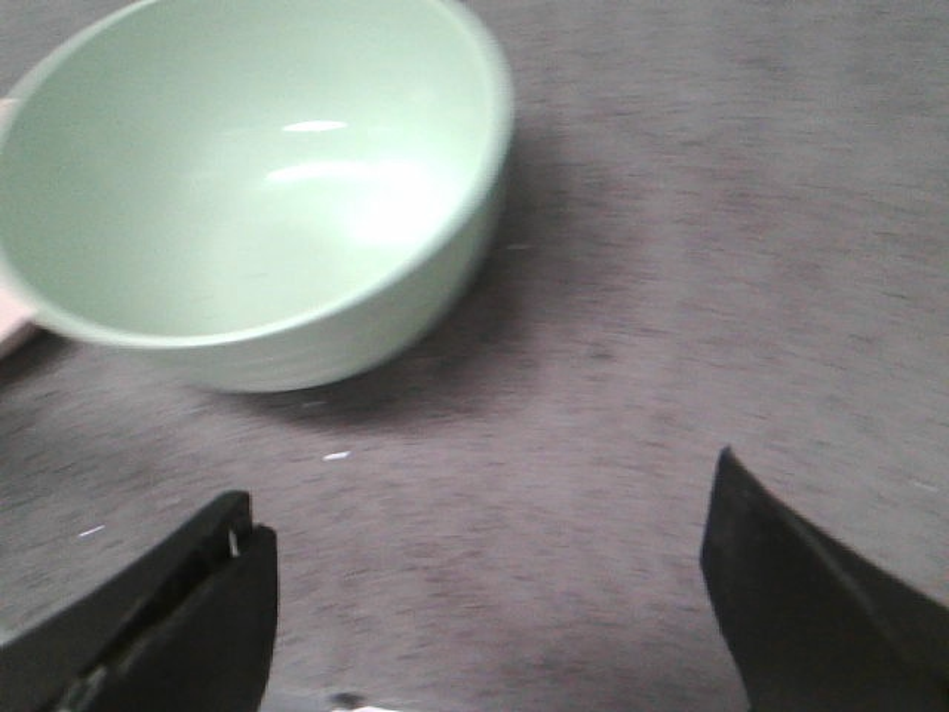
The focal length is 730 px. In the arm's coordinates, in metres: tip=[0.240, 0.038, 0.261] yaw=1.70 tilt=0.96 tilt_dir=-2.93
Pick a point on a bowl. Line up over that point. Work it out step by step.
Bowl: at (252, 189)
Where the gripper would land: (545, 694)
Error right in the picture ≈ -0.124 m
Error up in the picture ≈ 0.222 m
Picture right, in the arm's axes = (cos(yaw), sin(yaw)) = (cos(1.70), sin(1.70)) = (-0.129, 0.992)
Picture up, in the arm's axes = (-sin(yaw), cos(yaw)) = (-0.992, -0.129)
Move = error right × picture right + error up × picture up = -0.124 × (-0.129, 0.992) + 0.222 × (-0.992, -0.129) = (-0.204, -0.152) m
New position = tip + move = (0.240, 0.038) + (-0.204, -0.152) = (0.036, -0.114) m
Length of the move = √((-0.204)² + (-0.152)²) = 0.254 m
Lined up to begin with (within 0.02 m)? 0.254 ≥ 0.02, so no
